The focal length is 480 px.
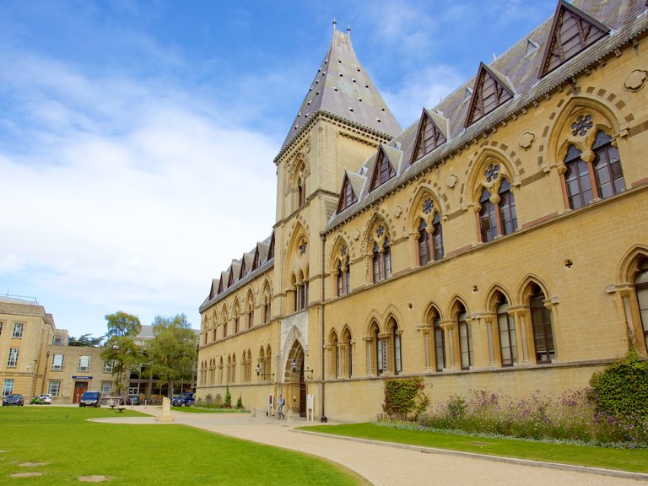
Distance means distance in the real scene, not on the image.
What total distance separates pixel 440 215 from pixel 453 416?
8.05 m

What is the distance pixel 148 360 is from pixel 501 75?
196 ft

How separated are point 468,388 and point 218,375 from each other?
120 ft

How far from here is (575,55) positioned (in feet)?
51.4

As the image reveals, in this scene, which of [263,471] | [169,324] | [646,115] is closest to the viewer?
[263,471]

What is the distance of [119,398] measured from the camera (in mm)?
49864

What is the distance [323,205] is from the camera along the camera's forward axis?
3053 centimetres

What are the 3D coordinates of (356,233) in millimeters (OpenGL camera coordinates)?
(1789, 533, -26091)

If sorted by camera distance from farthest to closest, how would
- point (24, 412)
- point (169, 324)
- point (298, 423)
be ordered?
point (169, 324), point (24, 412), point (298, 423)

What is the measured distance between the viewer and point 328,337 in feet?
90.2

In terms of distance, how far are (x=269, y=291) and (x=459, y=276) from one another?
79.2ft

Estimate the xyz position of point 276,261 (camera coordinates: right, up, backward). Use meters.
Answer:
(-3.54, -1.41, -35.64)

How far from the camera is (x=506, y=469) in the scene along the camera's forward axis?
9041 mm

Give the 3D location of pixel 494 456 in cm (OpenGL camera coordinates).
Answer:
(370, -461, -1029)

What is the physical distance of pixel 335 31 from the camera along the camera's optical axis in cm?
4046

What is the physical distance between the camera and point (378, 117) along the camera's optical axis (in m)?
35.6

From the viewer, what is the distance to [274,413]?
3166 cm

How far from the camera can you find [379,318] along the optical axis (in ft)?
75.4

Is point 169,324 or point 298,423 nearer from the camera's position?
point 298,423

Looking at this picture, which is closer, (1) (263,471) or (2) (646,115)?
(1) (263,471)

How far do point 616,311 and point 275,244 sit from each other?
26.5 meters

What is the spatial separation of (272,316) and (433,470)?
2669 centimetres

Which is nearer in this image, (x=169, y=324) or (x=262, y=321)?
(x=262, y=321)
